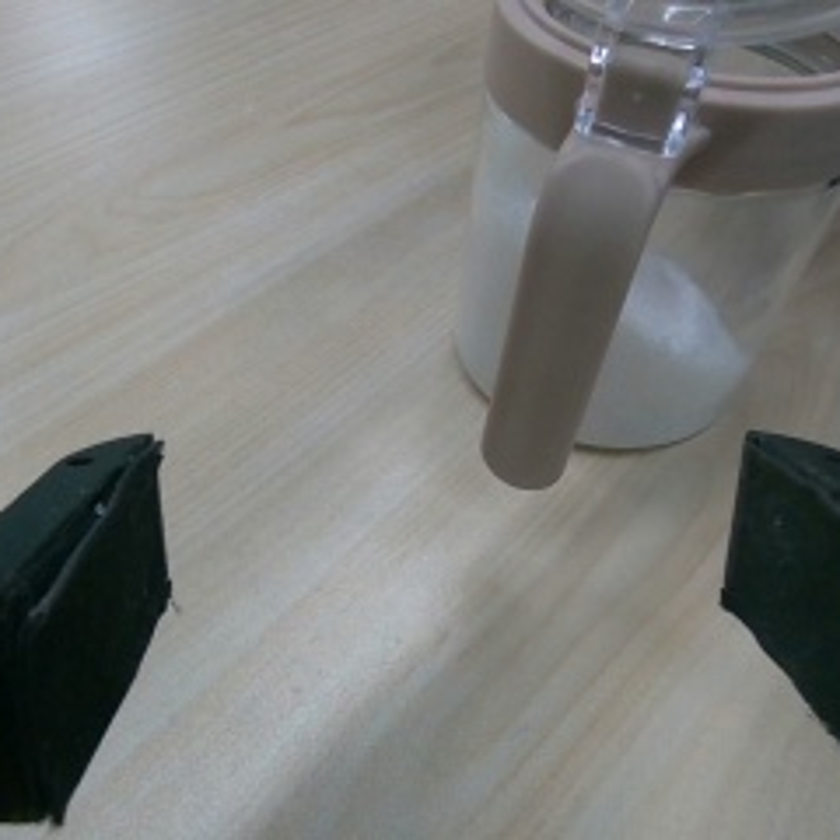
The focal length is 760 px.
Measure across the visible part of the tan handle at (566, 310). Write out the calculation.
Actual size ≈ 1.7 cm
Edges: (518, 293), (613, 328)
Apparent size = sqrt((613 - 518)^2 + (328 - 293)^2) = 101 px
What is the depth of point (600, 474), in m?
0.19
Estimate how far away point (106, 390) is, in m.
0.20
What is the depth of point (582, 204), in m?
0.12
